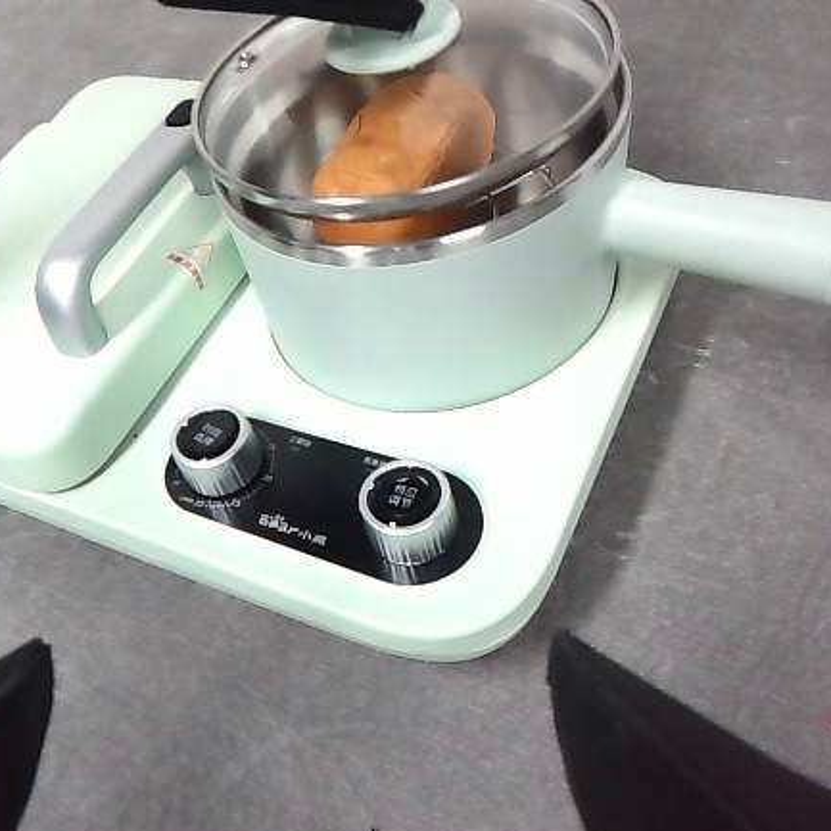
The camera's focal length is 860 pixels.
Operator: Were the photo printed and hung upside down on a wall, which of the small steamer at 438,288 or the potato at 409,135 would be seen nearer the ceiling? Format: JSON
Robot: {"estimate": "the small steamer"}
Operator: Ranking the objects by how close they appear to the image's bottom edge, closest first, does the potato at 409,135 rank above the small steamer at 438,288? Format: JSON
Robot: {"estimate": "no"}
